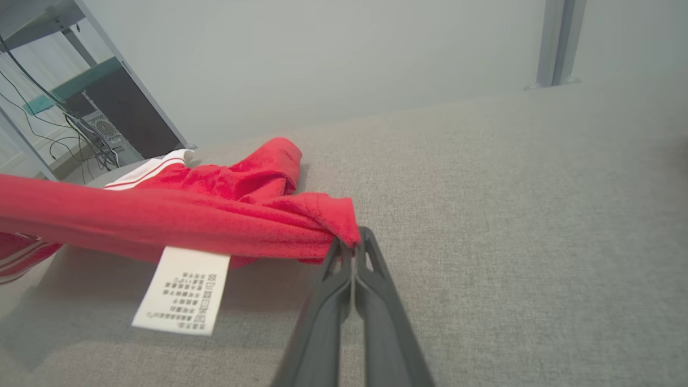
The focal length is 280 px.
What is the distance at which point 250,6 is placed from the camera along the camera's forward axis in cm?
58.5

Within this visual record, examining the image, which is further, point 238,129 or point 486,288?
point 238,129

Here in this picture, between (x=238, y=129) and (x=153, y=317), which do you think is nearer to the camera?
(x=153, y=317)

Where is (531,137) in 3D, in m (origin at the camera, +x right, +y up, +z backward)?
(0.166, 0.050, -0.245)

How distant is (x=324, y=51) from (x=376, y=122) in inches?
13.09

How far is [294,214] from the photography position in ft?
0.41

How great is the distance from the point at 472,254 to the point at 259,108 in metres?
0.68

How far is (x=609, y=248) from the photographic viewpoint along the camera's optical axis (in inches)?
5.93

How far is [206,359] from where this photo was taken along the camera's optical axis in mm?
178

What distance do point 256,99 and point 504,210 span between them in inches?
26.17

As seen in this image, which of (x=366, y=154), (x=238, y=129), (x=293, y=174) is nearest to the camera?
(x=293, y=174)

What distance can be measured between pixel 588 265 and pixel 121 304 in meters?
0.35

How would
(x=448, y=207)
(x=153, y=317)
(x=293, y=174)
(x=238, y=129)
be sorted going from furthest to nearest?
(x=238, y=129), (x=293, y=174), (x=448, y=207), (x=153, y=317)

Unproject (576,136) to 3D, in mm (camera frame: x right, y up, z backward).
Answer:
(195, 48, -229)

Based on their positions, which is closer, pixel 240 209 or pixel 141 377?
pixel 240 209

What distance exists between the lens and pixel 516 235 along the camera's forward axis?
17.4 cm

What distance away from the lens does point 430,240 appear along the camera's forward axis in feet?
0.63

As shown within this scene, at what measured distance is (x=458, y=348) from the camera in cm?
13.7

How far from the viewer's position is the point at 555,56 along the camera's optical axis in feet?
1.66

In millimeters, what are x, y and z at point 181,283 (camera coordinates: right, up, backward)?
(-66, -37, -112)

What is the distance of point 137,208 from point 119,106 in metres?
1.33

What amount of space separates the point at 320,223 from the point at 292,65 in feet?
1.99

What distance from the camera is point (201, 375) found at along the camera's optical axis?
0.17m
